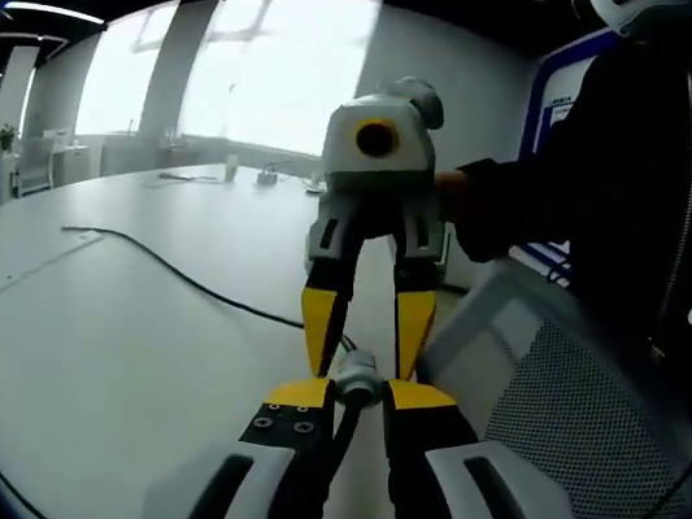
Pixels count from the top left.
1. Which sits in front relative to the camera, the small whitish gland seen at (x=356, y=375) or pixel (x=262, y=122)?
The small whitish gland seen at (x=356, y=375).
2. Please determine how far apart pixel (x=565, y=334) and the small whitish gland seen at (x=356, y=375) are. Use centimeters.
Approx. 19.6cm.
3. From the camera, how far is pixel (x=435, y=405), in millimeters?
Approx. 82mm.
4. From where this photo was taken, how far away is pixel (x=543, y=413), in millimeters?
Approx. 153mm.
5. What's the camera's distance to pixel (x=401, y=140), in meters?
Approx. 0.159m.
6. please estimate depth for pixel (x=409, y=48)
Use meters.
Approx. 1.810m.
